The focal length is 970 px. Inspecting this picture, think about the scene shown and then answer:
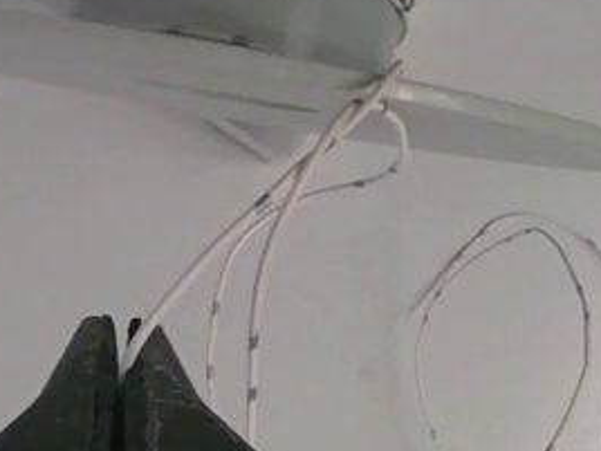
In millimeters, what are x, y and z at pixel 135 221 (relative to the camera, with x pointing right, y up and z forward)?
(-72, 2, 409)

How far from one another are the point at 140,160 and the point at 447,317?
14.5 cm

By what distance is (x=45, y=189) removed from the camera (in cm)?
40.6

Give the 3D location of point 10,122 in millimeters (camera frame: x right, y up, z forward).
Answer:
(-127, 45, 405)

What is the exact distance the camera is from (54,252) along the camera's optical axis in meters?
0.407

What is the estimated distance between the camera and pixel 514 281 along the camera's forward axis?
1.382 feet

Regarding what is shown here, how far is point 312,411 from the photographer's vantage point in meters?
0.415

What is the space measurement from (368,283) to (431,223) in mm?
36

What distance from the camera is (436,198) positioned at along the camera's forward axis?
0.419 m

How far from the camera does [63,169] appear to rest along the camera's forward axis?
40.7 centimetres

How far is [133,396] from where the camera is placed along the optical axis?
107 millimetres

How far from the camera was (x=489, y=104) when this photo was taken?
21.6 cm

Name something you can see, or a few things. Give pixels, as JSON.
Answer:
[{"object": "cable", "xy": [272, 234]}]

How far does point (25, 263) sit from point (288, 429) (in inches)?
5.23

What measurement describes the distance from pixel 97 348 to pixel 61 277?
0.292 metres
